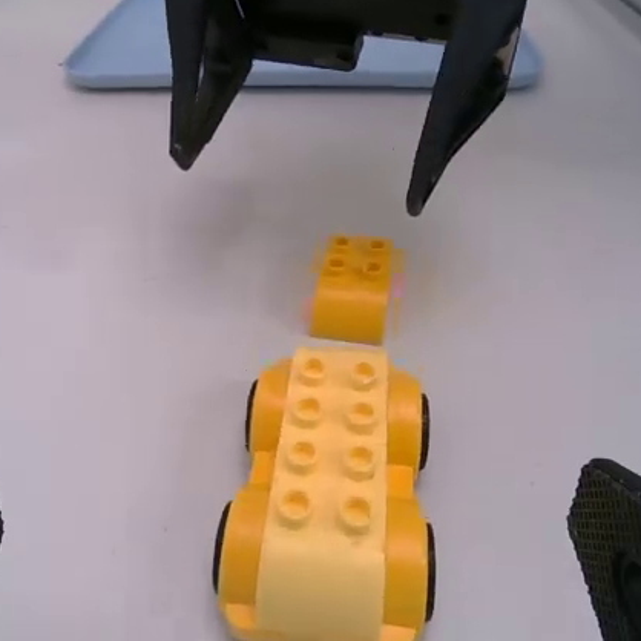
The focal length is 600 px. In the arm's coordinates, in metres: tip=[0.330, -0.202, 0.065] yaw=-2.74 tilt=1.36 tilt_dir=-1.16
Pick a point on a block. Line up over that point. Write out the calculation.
Block: pixel (350, 290)
Where the gripper would land: below the picture
Offset right in the picture ≈ 0.021 m
Offset up in the picture ≈ 0.144 m
Picture right, in the arm's axes = (cos(yaw), sin(yaw)) = (cos(-2.74), sin(-2.74)) = (-0.920, -0.391)
Picture up, in the arm's axes = (-sin(yaw), cos(yaw)) = (0.391, -0.920)
Move = offset right × picture right + offset up × picture up = 0.021 × (-0.920, -0.391) + 0.144 × (0.391, -0.920) = (0.037, -0.141) m
Target = tip + move = (0.330, -0.202) + (0.037, -0.141) = (0.367, -0.343) m
Length of the move = √(0.037² + (-0.141)²) = 0.146 m
Lined up already (within 0.02 m)? 0.146 ≥ 0.02, so no
